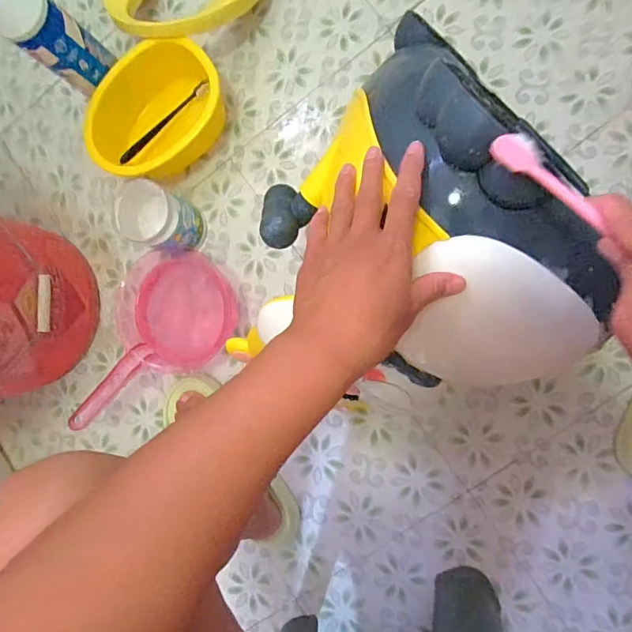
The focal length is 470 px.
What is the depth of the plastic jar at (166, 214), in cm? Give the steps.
Opposite edges: (114, 218), (203, 218)
Real size parallel to the image plane ≈ 12.6 cm
Size in pixels = 203 - 114 = 89 px
Depth = focal length * real size / size in pixels = 470 * 12.6 / 89 = 66.5 cm
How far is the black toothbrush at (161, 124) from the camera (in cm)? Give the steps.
Opposite edges: (119, 164), (208, 81)
Real size parallel to the image plane ≈ 18.0 cm
Size in pixels = sqrt((208 - 119)^2 + (164 - 81)^2) = 122 px
Depth = focal length * real size / size in pixels = 470 * 18.0 / 122 = 69.3 cm
